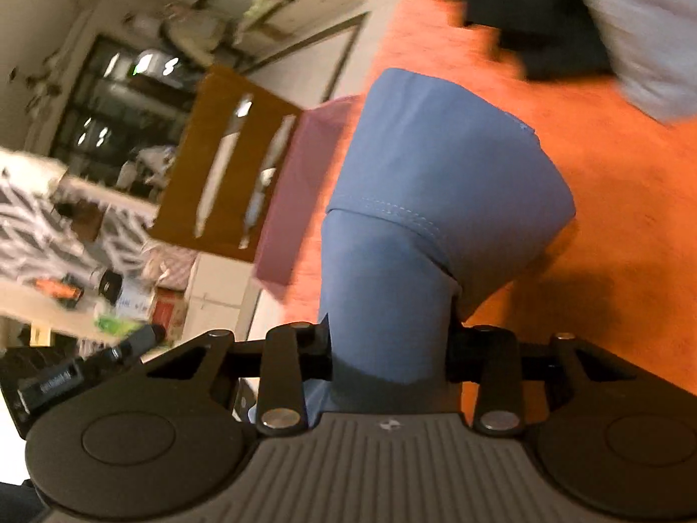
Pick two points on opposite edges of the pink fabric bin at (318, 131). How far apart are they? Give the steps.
Physical size: about 41.8 cm
Edges: (264, 286), (329, 101)
Size in pixels = sqrt((329 - 264)^2 + (286 - 101)^2) = 196 px
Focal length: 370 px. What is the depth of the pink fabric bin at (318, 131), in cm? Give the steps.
Distance from the camera = focal length * physical size / size in pixels = 370 * 41.8 / 196 = 78.9 cm
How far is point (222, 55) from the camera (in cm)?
419.8
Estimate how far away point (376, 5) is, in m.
2.127
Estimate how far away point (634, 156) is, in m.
0.201
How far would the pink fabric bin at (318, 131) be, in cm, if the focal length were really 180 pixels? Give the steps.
Distance from the camera = focal length * physical size / size in pixels = 180 * 41.8 / 196 = 38.4 cm
